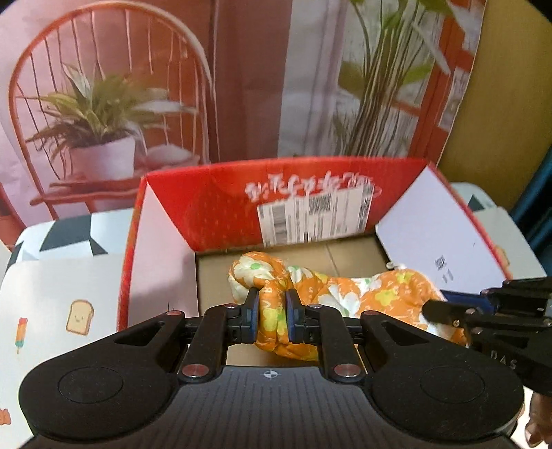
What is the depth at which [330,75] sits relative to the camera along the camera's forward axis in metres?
0.339

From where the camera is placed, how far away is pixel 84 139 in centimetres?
33.2

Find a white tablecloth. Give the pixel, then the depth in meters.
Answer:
(62,294), 0.240 meters

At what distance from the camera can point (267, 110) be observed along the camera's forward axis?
377 millimetres

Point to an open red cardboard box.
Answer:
(221, 211)

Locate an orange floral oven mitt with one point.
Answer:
[345,294]

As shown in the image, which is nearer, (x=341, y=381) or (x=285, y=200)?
(x=341, y=381)

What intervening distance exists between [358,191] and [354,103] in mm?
223

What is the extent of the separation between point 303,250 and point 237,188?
0.381 ft

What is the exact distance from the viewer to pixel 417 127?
42.0cm

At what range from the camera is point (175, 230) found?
23.6cm

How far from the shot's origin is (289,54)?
1.008ft

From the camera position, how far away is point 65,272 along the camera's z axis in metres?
0.261

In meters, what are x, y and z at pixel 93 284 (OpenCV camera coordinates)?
(-0.217, 0.062, 0.256)

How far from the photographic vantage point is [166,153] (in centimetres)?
40.1

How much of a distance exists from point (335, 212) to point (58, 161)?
0.482 metres

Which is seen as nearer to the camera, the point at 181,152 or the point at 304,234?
the point at 304,234

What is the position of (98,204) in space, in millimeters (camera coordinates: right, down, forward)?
(-359, -60, 446)

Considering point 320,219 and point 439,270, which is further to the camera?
point 320,219

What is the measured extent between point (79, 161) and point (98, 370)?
1.521ft
